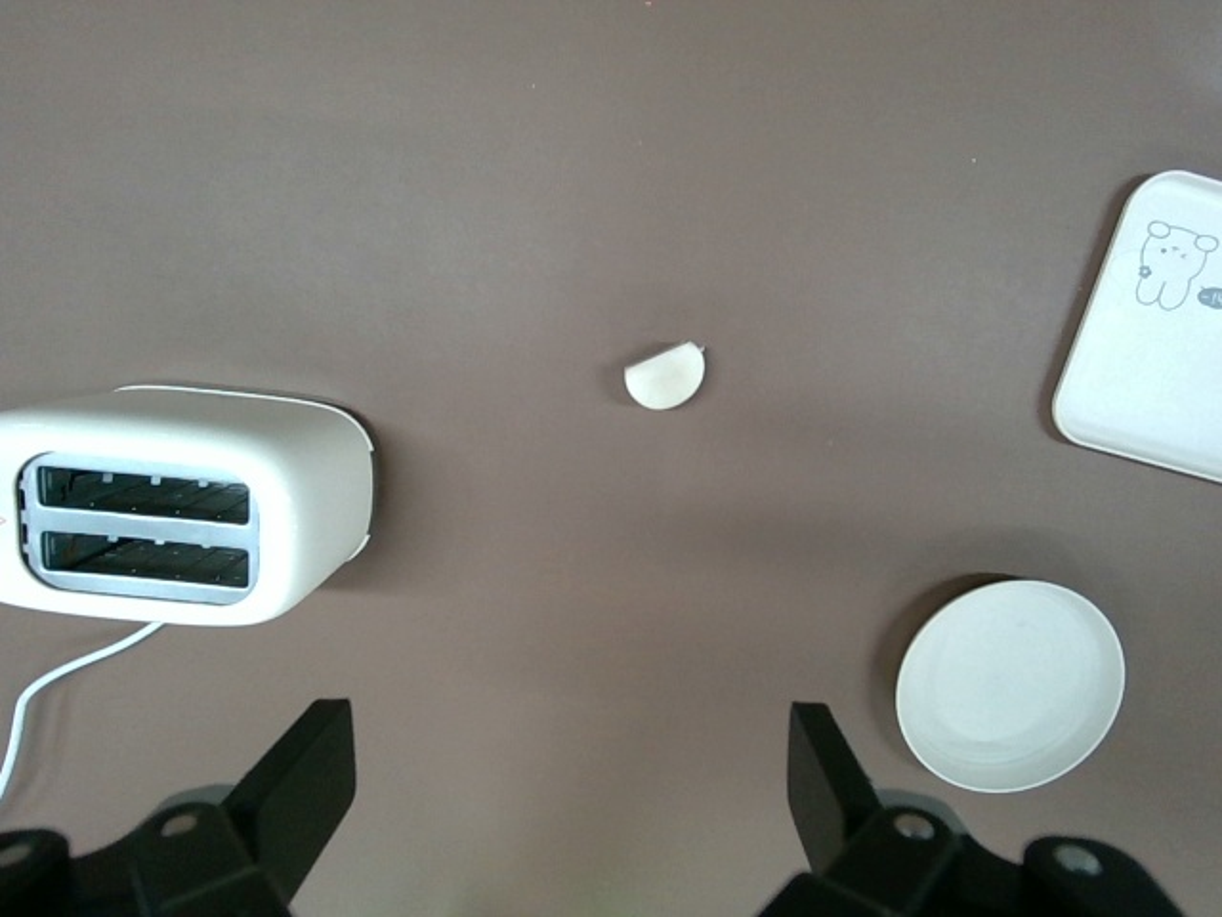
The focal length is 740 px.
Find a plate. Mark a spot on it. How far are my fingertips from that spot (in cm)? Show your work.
Where the fingertips would meet: pixel (570, 746), depth ~ 16.4 cm
Plate: pixel (1012, 677), depth ~ 65.6 cm
Forward = object depth - fingertip depth = 65.6 - 16.4 = 49.2 cm
Right of the fingertips ~ 36.4 cm
Down from the fingertips ~ 12.5 cm
Distance = sqrt(forward**2 + right**2 + down**2) = sqrt(49.2**2 + 36.4**2 + 12.5**2) = 62.5 cm
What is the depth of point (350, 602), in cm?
63.3
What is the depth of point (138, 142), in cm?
56.0
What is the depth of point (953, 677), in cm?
65.5
